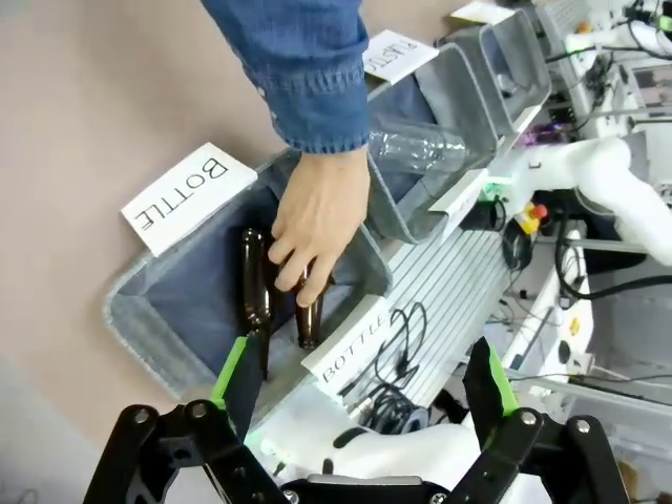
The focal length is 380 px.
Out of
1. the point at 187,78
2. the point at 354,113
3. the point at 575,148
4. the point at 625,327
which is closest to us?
the point at 354,113

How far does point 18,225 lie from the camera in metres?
0.294

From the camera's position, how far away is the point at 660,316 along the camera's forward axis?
1.889m

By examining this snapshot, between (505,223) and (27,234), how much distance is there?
944mm

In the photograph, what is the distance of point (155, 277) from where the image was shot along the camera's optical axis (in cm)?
38.4

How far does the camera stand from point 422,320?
810mm

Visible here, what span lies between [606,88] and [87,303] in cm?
204.4

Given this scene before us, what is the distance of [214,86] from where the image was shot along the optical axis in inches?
15.59

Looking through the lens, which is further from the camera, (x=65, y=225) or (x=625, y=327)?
(x=625, y=327)

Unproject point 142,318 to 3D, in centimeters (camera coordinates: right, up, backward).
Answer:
(-22.0, -5.1, -37.2)

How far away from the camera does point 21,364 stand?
0.304 m

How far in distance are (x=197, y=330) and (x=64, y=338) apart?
16.2 cm

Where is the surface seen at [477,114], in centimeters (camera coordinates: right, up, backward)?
(21.6, 25.3, -55.3)

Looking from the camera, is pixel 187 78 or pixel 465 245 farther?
pixel 465 245

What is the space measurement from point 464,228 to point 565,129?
1013 millimetres

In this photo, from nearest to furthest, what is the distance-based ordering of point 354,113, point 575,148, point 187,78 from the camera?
point 354,113 → point 187,78 → point 575,148

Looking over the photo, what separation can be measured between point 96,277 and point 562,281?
1.151 metres

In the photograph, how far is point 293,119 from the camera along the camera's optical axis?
0.902ft

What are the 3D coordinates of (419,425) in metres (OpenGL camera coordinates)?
(0.171, -0.349, -0.798)

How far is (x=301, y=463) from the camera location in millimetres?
520

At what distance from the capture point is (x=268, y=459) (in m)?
0.565

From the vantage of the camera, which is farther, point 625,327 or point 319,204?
point 625,327

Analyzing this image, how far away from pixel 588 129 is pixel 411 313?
124.8 centimetres
